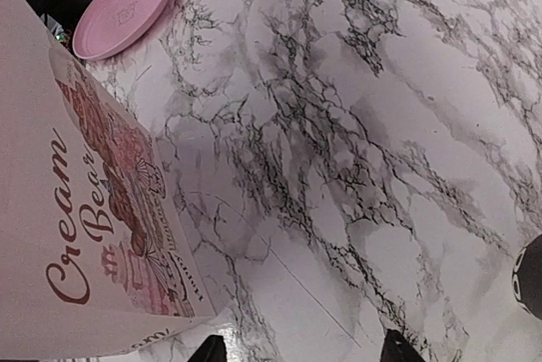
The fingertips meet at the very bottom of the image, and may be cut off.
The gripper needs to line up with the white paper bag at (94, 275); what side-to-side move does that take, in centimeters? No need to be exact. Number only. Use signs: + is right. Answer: -11
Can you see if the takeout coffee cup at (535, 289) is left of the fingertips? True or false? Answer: False.
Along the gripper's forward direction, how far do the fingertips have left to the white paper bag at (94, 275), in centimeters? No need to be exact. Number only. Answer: 5
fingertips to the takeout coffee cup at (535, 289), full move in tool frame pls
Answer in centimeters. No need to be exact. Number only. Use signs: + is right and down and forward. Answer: 14, 5, 6
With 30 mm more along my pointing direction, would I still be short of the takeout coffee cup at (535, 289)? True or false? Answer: True.
